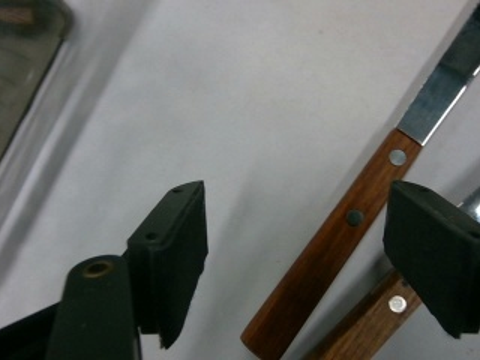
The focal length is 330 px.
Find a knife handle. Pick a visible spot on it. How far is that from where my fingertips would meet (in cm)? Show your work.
Where the fingertips would meet: pixel (297, 201), depth ≈ 11.4 cm
Knife handle: pixel (275, 326), depth ≈ 11.9 cm
Ahead = object depth - fingertip depth = 11.9 - 11.4 = 0.5 cm
Right of the fingertips ≈ -0.8 cm
Down from the fingertips ≈ 4.6 cm
Distance = √(ahead² + right² + down²) = √(0.5² + (-0.8)² + 4.6²) = 4.7 cm
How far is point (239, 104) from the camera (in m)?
0.133
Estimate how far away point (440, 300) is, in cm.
7.5
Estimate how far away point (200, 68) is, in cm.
13.5
